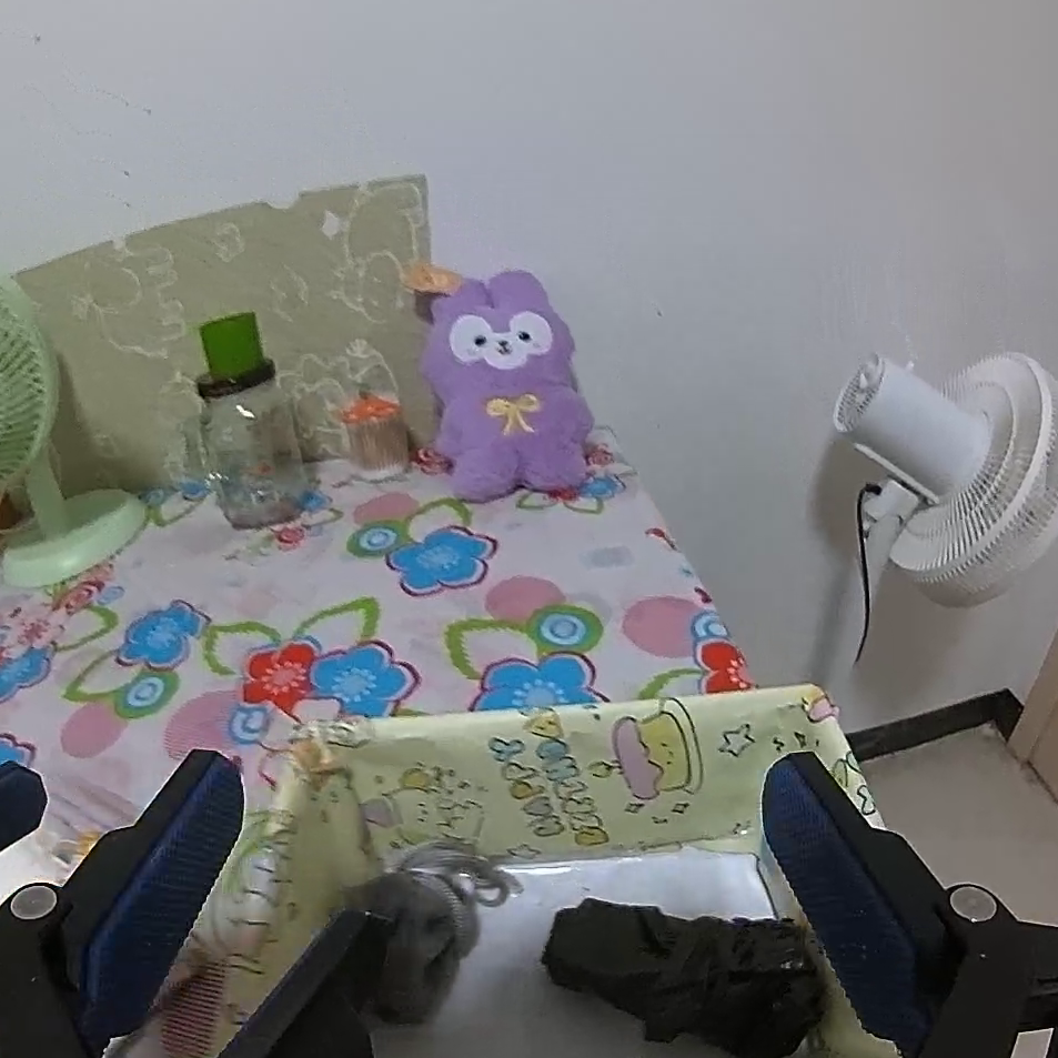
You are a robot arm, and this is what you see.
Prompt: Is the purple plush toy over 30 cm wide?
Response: No.

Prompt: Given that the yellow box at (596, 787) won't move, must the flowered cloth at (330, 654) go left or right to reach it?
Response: right

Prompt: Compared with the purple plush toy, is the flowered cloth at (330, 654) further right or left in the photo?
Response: left

